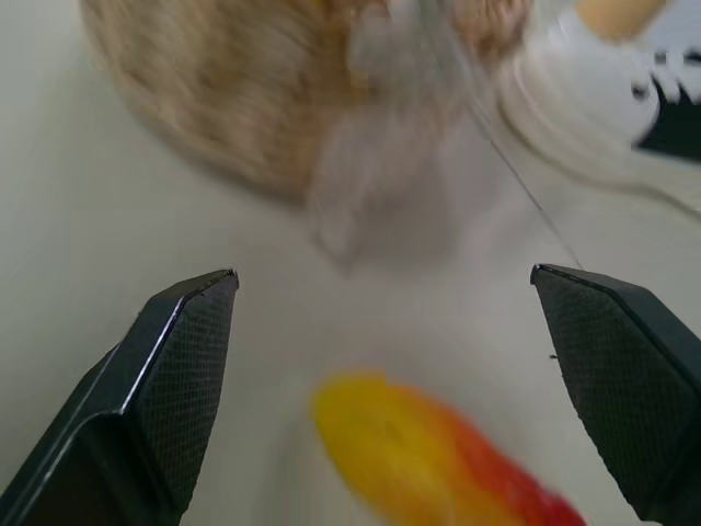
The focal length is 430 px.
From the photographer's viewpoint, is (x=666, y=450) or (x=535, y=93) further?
(x=535, y=93)

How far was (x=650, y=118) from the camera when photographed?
29.7cm

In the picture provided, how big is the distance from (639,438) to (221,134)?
164 mm

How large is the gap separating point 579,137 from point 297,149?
22.8 cm

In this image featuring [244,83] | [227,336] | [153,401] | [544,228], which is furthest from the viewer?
[544,228]

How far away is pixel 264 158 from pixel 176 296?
0.114 meters

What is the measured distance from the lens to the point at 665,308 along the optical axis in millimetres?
70

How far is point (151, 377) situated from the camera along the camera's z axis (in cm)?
6.0

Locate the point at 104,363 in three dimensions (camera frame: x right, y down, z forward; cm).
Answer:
(-3.4, 1.4, 6.1)

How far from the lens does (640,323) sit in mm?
67

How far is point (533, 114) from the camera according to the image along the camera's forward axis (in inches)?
12.11

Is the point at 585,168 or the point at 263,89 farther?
the point at 585,168

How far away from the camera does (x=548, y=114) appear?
304 millimetres

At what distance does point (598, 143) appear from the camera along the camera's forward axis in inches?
11.92

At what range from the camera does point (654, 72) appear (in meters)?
0.303

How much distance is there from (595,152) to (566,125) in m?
0.031

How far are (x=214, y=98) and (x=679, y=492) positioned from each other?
0.171m

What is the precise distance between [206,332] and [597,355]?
0.071 metres

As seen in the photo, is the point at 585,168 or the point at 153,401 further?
the point at 585,168

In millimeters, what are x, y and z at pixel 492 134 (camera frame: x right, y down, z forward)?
(108, -93, 314)

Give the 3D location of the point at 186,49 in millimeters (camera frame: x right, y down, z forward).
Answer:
(-56, -76, 154)

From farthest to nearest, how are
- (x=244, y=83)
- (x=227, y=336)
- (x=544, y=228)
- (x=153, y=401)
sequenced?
(x=544, y=228), (x=244, y=83), (x=227, y=336), (x=153, y=401)

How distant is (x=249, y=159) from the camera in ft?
0.586
